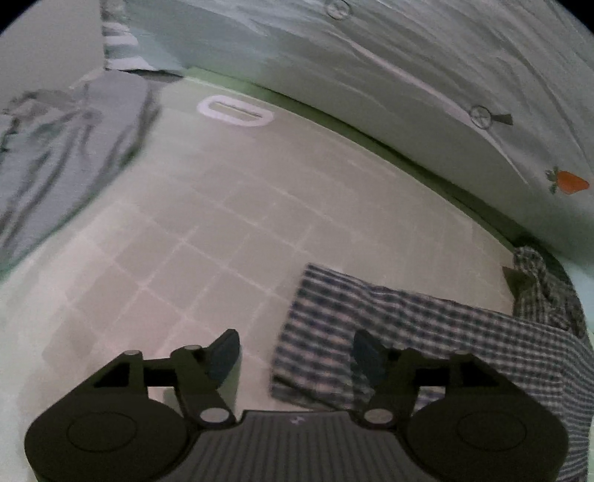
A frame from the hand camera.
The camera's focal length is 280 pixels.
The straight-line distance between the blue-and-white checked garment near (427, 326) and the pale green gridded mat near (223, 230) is 18.0 centimeters.
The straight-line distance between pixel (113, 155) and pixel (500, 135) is 39.7 centimeters.
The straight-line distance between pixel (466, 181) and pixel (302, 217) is 22.4 centimeters.
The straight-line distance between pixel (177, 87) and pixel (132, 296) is 31.2 centimeters.
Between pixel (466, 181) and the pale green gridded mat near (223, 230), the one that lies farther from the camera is pixel (466, 181).
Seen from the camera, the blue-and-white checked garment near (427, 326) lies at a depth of 20.6 centimeters.
